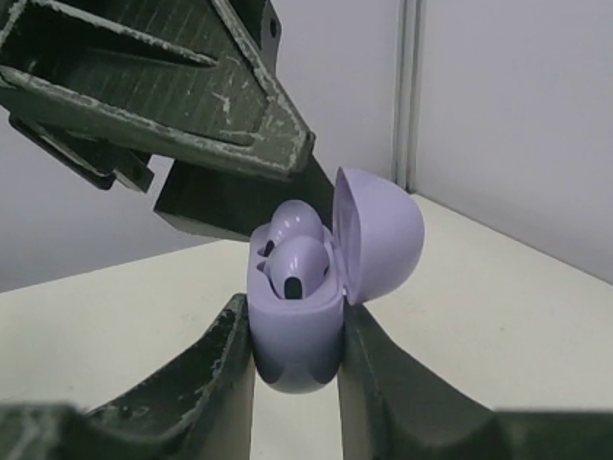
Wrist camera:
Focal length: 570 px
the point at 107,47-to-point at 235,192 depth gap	4.8 centimeters
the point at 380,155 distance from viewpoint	96.2 centimeters
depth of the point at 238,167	13.2 centimeters
